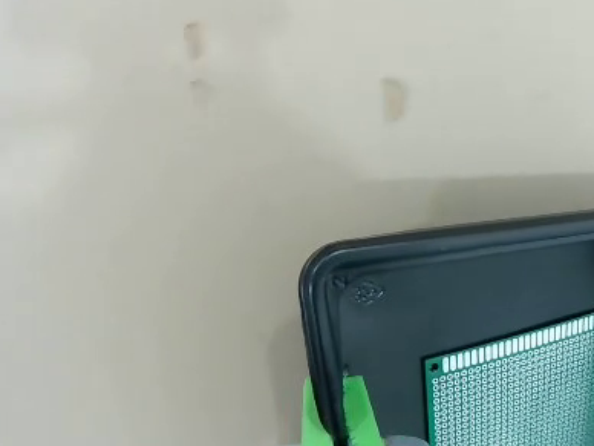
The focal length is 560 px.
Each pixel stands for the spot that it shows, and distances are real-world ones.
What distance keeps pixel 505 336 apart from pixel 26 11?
172mm

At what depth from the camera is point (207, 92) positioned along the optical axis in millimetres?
149

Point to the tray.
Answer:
(509, 256)

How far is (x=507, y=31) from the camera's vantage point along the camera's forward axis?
150mm

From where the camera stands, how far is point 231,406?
0.173m

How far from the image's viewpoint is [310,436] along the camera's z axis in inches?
4.75

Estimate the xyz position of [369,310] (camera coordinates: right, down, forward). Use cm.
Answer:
(2.0, 2.4, 14.8)

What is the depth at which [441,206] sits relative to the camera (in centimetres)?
16.2

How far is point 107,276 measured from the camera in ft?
0.522

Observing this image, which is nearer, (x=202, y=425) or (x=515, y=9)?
(x=515, y=9)

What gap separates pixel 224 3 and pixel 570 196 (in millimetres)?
122

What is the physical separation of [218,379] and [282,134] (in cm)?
7.9

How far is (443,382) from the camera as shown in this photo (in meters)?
0.158

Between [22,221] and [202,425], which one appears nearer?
[22,221]

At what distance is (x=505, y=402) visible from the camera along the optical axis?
0.163 metres

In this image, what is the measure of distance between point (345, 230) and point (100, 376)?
9.1cm

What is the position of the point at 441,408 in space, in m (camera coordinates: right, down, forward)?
(0.044, 0.057, 0.160)
